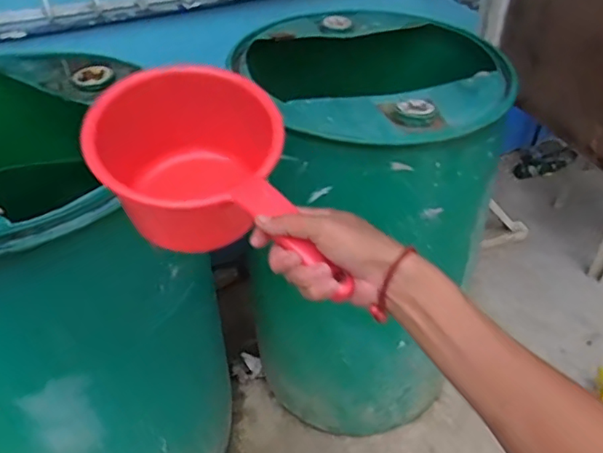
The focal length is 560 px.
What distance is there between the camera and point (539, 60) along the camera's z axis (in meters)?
1.356

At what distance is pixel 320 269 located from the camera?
17.03 inches

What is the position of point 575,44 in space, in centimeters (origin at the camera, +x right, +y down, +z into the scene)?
(65.2, -43.0, 125.5)

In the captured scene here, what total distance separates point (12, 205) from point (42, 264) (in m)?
0.596

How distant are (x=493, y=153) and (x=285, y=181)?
1.309ft

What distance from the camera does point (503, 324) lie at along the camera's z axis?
6.037 feet

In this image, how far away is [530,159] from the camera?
2.595 m

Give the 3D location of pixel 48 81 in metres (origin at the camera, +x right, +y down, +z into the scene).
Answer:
(-0.452, -0.262, 1.065)

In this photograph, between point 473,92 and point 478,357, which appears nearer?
point 478,357

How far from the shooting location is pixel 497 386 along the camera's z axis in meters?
0.395

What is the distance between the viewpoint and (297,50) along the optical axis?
1.429 m

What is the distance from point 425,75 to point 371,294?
3.120 feet

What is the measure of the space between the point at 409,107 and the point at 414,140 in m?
0.096

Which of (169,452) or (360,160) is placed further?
(169,452)

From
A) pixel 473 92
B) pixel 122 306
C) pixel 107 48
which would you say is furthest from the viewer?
pixel 107 48

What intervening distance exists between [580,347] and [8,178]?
5.509 ft

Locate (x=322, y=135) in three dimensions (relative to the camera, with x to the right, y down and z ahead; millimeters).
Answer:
(39, -148, 907)

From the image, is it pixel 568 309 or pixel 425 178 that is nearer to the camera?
pixel 425 178

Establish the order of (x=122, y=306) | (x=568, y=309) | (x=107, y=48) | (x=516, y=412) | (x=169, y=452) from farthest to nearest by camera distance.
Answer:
1. (x=568, y=309)
2. (x=107, y=48)
3. (x=169, y=452)
4. (x=122, y=306)
5. (x=516, y=412)

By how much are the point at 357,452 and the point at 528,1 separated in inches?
48.94

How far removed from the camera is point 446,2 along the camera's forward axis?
5.286ft

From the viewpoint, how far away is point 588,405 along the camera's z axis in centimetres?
37.7

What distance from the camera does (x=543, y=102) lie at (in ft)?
4.503
